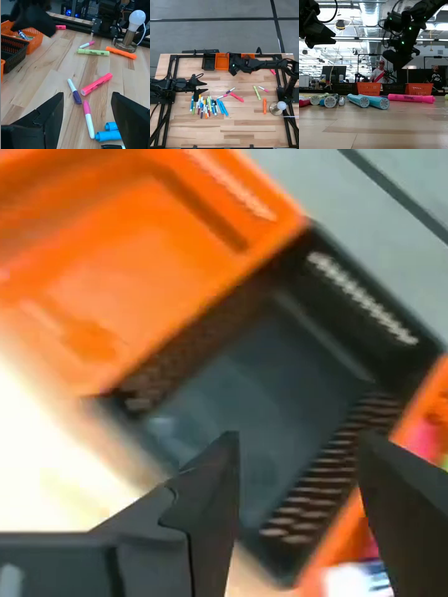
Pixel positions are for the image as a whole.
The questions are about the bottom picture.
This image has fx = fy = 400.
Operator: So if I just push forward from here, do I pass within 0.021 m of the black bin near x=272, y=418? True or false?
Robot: false
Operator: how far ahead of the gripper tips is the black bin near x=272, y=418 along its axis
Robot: approx. 11.5 cm
